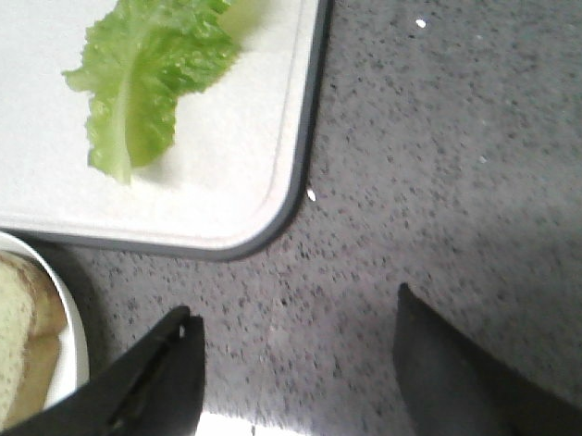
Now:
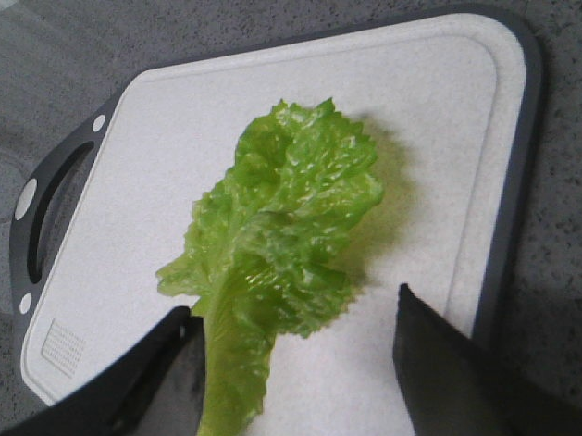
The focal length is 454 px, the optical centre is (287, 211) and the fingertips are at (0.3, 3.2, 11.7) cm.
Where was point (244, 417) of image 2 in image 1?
[161, 146]
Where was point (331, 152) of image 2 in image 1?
out of view
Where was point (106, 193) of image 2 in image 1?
out of view
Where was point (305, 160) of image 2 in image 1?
out of view
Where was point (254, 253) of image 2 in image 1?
[164, 26]
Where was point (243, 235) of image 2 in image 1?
[152, 16]
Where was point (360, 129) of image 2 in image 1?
out of view
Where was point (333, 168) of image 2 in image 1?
out of view
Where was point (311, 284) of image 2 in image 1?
[209, 36]
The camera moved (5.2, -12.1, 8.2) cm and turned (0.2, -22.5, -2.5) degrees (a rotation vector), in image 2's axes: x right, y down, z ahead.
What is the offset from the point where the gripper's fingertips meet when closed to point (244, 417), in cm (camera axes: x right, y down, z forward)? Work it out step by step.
Match in image 1: (161, 146)
Lens distortion: small
With the camera's turn undone = (161, 146) rotated by (-0.2, 22.5, 2.5) degrees = (345, 148)
Shift in y = 148 − 417 = -269 px
Pixels from centre = 148 − 211 = -63 px
Depth = (focal length × move down − pixels from centre × move ahead) / shift = (454 × (-12.1) − (-63) × 8.2) / (-269) = (-5493.4 − (-516.6)) / (-269) = -4976.8 / (-269) = 18.5 cm
Right of the camera = (x − centre x) × depth / focal length = (244 − 287) × 18.5 / 454 = -1.8 cm
Down from the camera = (y − centre y) × depth / focal length = (417 − 211) × 18.5 / 454 = 8.4 cm
Offset = (right, down, depth) − fingertips = (-1.8, 8.4, 18.5) − (0.3, 3.2, 11.7) = (-2.1, 5.2, 6.8) cm
Would closing now pinch that exact spot? no
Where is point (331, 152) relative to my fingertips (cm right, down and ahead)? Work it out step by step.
Match in image 1: out of view, so can't triangulate
Depth by eye ≈ 17.9 cm
Right of the camera = (x − centre x) × depth / focal length = (331 − 287) × 17.9 / 454 = 1.7 cm
Down from the camera = (y − centre y) × depth / focal length = (152 − 211) × 17.9 / 454 = -2.3 cm
Offset = (right, down, depth) − fingertips = (1.7, -2.3, 17.9) − (0.3, 3.2, 11.7) = (1.4, -5.5, 6.2) cm
Would closing now pinch that exact spot? no
